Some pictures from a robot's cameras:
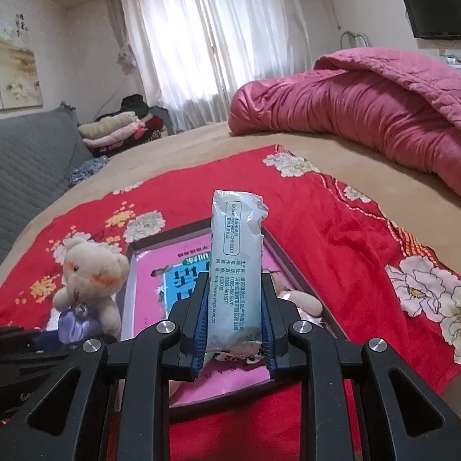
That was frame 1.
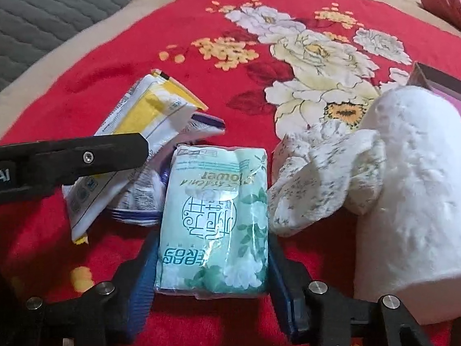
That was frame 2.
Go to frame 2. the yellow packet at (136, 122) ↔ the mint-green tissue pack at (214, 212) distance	0.069 meters
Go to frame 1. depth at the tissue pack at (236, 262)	0.106 meters
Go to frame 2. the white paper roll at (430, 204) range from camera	0.073 meters
